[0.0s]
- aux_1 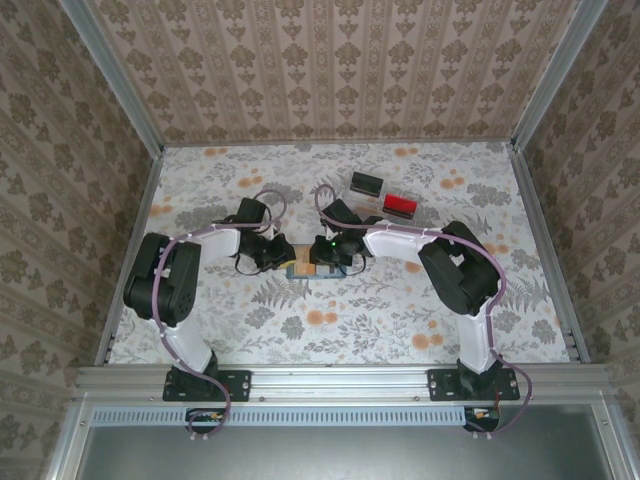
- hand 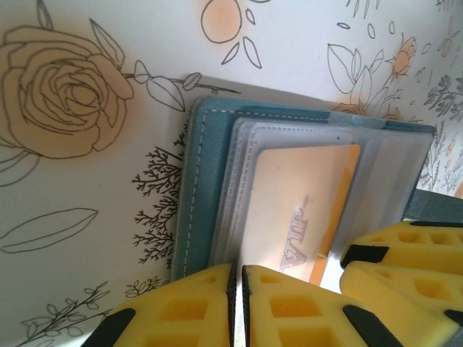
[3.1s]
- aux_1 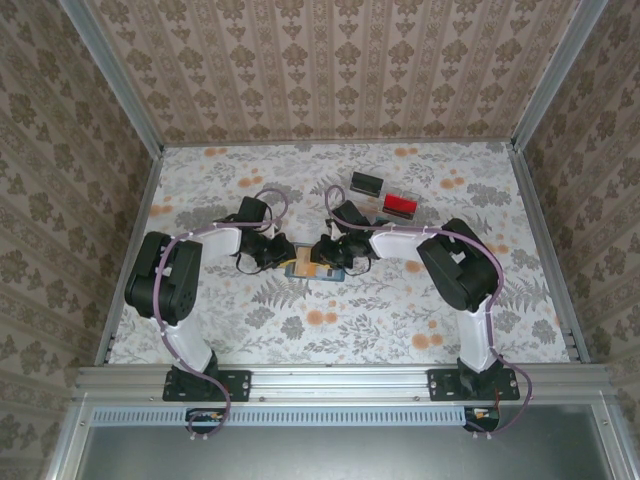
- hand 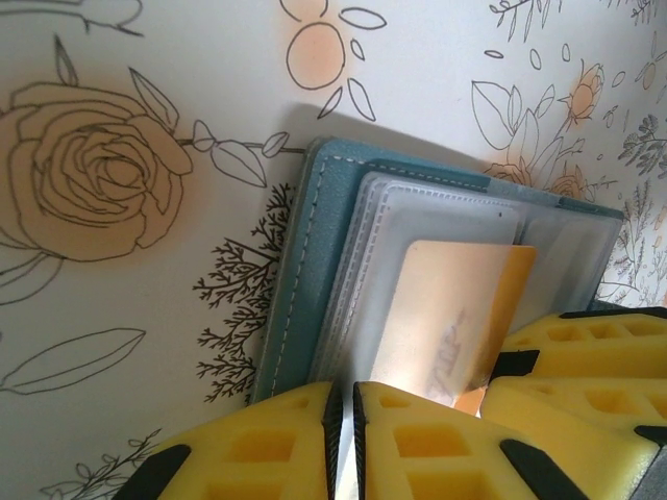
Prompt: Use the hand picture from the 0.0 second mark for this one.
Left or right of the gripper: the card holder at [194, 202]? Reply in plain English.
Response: Left!

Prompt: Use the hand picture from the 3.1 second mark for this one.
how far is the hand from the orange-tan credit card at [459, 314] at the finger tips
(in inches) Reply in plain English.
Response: It measures 1.4 inches.

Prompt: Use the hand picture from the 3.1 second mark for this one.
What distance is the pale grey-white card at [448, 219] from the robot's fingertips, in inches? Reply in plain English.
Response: About 1.9 inches straight-line.

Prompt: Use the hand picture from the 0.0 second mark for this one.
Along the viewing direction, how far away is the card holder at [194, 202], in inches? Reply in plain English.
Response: The card holder at [194, 202] sits about 3.1 inches away.

